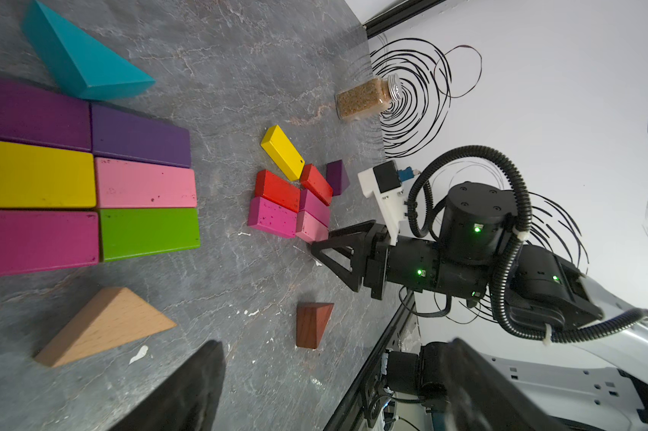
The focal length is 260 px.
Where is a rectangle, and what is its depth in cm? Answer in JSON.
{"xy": [88, 181], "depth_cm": 14.6}
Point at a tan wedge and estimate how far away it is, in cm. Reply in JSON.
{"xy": [103, 325], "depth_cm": 13.2}
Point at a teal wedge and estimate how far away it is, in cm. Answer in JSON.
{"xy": [80, 61], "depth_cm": 13.9}
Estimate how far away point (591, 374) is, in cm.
34.4
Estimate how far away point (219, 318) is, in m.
0.221
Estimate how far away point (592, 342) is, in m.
0.273
